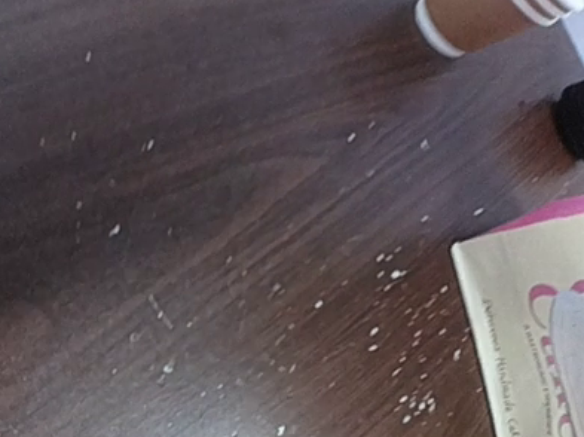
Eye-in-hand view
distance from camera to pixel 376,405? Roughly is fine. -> 28 cm.
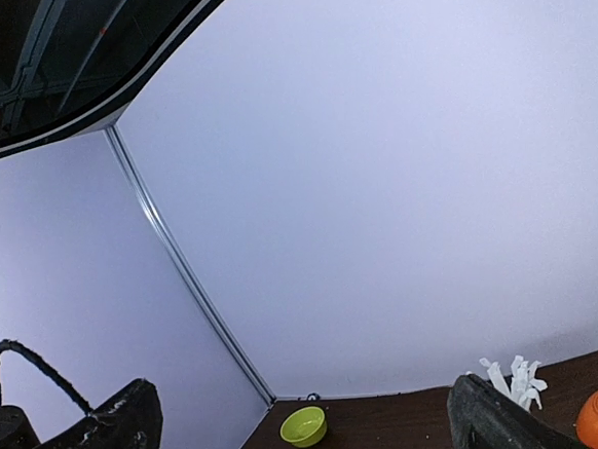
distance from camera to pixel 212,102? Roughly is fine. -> 72 cm.
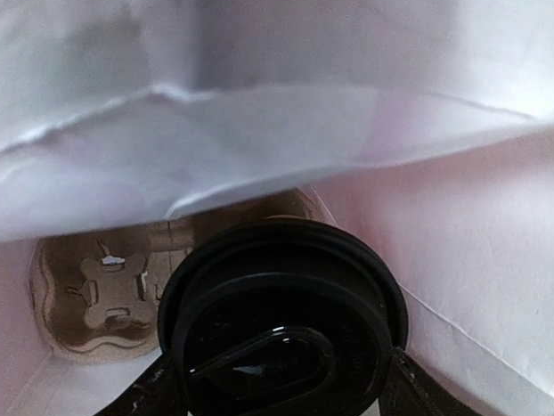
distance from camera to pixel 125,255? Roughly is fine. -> 18 cm.
